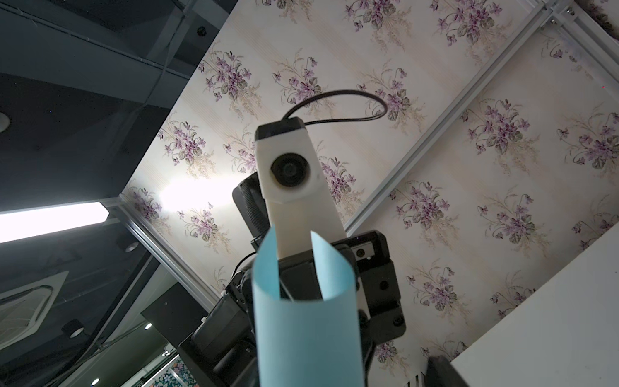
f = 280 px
### Estimate depth: point (42, 129).
7.8ft.

### Does point (331, 145) lie beyond 3.3ft of the camera? Yes or no?
No.

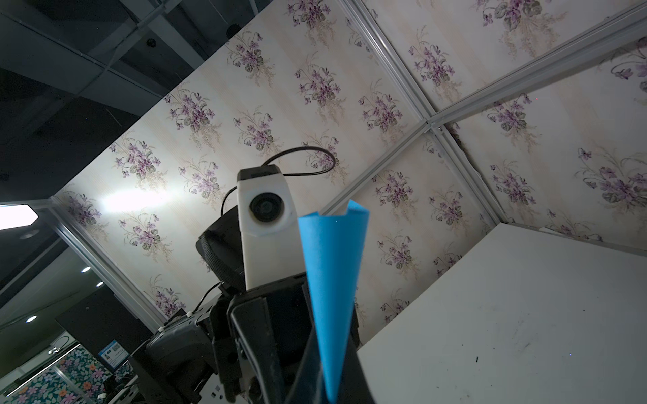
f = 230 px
### Estimate depth: point (588, 251).
1.6ft.

### Does point (498, 388) lie beyond 2.4ft of the camera? Yes or no?
No.

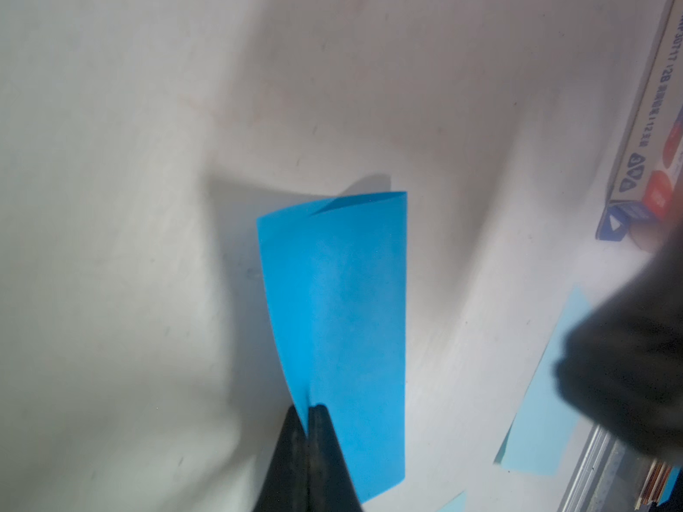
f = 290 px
### Estimate depth: point (249, 463).
0.3ft.

### Does point (563, 65) lie beyond 0.74ft of the camera? Yes or no?
No.

